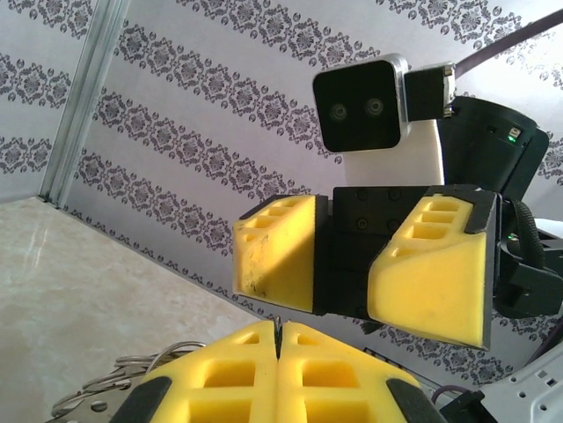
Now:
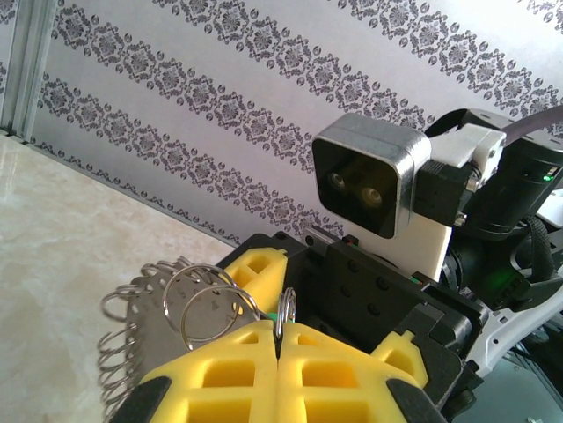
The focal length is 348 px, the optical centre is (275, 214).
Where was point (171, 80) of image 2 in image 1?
[190, 150]
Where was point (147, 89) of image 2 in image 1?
[169, 159]
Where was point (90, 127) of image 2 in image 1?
[116, 194]
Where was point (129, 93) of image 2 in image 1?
[153, 163]
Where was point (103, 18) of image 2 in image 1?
[136, 101]
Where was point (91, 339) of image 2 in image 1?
[71, 386]
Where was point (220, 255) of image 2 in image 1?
[228, 315]
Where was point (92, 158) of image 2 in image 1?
[116, 224]
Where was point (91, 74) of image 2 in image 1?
[122, 147]
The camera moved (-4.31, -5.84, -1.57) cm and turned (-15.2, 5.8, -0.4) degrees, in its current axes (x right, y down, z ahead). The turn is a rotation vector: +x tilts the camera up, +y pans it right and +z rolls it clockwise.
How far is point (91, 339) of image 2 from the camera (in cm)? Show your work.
Match in image 1: (71, 386)
Lens distortion: small
Corrected for the turn = (71, 386) rotated by (15.2, -5.8, 0.4) degrees = (41, 288)
Shift in y = 288 - 339 = -51 px
Pixels from centre = 288 - 214 = 74 px
Depth = (focal length × move down - pixels from centre × move ahead) / shift = (348 × (-5.84) - 74 × (-1.57)) / (-51) = (-2032.32 - (-116.18)) / (-51) = -1916.14 / (-51) = 37.6 cm
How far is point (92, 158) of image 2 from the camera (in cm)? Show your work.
Match in image 1: (116, 224)
Lens distortion: small
Corrected for the turn = (116, 224) rotated by (15.2, -5.8, 0.4) degrees = (66, 127)
Shift in y = 127 - 158 = -31 px
Pixels from centre = 127 - 214 = -87 px
Depth = (focal length × move down - pixels from centre × move ahead) / shift = (348 × (-5.84) - (-87) × (-1.57)) / (-31) = (-2032.32 - 136.59) / (-31) = -2168.91 / (-31) = 70.0 cm
